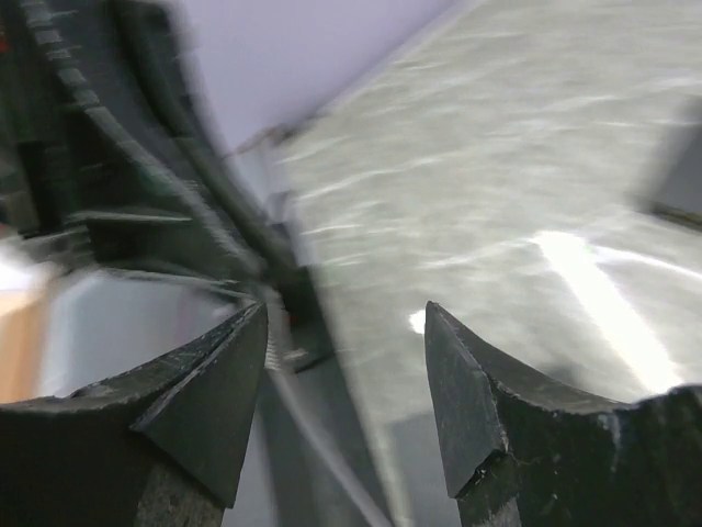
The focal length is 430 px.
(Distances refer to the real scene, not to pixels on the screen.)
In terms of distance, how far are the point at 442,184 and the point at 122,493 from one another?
1.441 feet

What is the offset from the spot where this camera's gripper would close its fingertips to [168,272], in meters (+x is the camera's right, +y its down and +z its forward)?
(-0.069, -0.014, 0.018)

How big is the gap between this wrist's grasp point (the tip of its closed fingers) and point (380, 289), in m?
0.310

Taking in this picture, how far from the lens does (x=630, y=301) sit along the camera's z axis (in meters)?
0.332

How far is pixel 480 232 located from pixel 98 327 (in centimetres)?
64.9

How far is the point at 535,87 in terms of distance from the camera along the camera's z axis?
0.456 meters

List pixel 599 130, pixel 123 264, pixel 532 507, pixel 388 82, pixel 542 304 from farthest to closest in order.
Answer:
pixel 388 82
pixel 599 130
pixel 542 304
pixel 123 264
pixel 532 507

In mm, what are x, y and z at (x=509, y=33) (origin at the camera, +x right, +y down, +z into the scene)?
(177, -268, 504)

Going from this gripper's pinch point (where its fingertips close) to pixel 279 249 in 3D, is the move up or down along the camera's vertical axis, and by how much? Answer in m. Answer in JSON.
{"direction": "up", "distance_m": 0.023}

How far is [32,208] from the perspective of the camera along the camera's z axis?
6.49 inches

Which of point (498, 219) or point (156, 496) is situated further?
point (498, 219)

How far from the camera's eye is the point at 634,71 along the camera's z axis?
0.405 meters

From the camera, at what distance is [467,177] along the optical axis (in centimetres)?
45.6

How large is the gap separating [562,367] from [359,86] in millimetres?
459

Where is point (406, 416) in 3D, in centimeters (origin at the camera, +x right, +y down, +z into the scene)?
(4.2, 14.0, 38.9)

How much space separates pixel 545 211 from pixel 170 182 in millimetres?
345

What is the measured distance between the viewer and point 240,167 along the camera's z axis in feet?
2.233

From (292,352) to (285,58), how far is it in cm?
39.7

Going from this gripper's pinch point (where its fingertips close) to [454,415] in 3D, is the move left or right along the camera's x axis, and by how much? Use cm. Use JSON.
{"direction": "right", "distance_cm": 2.7}

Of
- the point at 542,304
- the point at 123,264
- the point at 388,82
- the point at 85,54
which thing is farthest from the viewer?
the point at 388,82

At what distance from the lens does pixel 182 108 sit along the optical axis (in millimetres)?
166

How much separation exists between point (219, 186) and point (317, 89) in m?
0.536

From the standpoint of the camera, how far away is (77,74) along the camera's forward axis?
0.143 metres

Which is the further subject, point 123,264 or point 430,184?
point 430,184

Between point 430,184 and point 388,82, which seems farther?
point 388,82

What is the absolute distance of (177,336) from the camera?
602mm

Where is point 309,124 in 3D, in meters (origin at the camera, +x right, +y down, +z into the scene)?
(-0.073, -0.202, 0.638)
